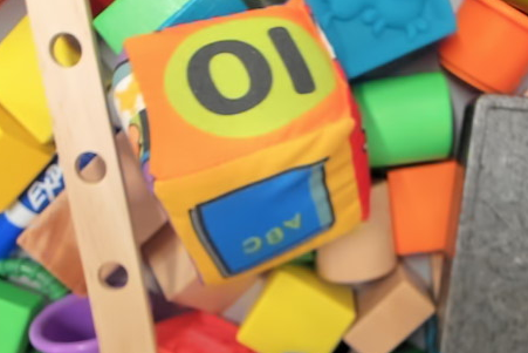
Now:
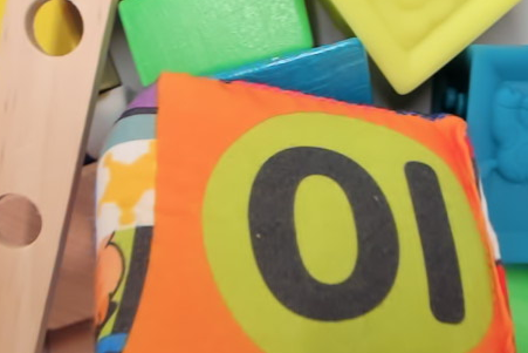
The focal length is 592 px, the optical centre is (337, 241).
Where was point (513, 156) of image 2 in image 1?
[338, 4]
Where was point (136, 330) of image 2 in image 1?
[152, 147]
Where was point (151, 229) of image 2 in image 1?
[145, 109]
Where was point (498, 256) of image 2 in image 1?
[333, 56]
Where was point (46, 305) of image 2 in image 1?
[127, 208]
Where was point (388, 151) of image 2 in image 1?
[256, 28]
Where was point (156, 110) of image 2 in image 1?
[128, 60]
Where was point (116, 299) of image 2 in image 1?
[140, 141]
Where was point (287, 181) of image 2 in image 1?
[203, 62]
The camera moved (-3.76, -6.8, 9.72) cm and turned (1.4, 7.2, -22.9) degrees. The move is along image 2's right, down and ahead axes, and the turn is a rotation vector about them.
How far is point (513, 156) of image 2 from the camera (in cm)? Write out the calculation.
In image 1: (338, 4)
Lens distortion: small
With the camera's turn undone = (338, 4) rotated by (-1.4, -7.2, 22.9) degrees = (354, 25)
Disparity in x = 354 − 513 = -159 px
Pixels from centre = 354 − 337 = 17 px
Depth = (focal length × move right − pixels from centre × move ahead) ÷ disparity = (592 × (-3.76) − 17 × 9.72) ÷ (-159) = (-2225.92 − 165.24) ÷ (-159) = -2391.16 ÷ (-159) = 15.0 cm
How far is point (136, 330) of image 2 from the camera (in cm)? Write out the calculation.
In image 1: (152, 147)
Lens distortion: small
With the camera's turn undone = (152, 147) rotated by (-1.4, -7.2, 22.9) degrees = (121, 76)
Disparity in y = 76 − 330 = -254 px
Pixels from centre = 76 − 241 = -165 px
Depth = (focal length × move down − pixels from centre × move ahead) ÷ disparity = (592 × (-6.8) − (-165) × 9.72) ÷ (-254) = (-4025.6 − (-1603.8)) ÷ (-254) = -2421.8 ÷ (-254) = 9.5 cm
